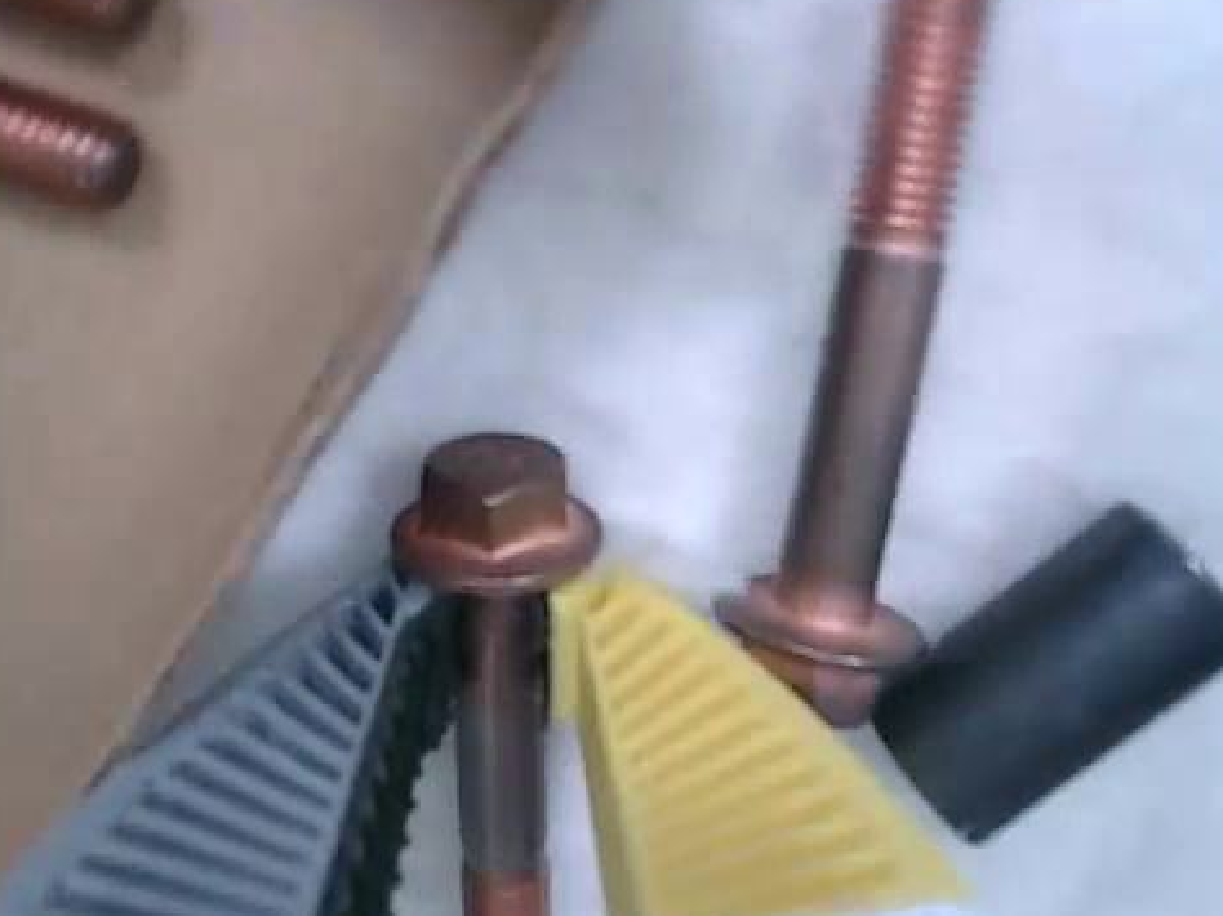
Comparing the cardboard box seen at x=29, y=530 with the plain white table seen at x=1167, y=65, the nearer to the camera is the plain white table.
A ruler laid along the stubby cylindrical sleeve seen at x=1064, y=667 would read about 41 mm.
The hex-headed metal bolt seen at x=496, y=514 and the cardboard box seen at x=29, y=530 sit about 76 mm from each other.
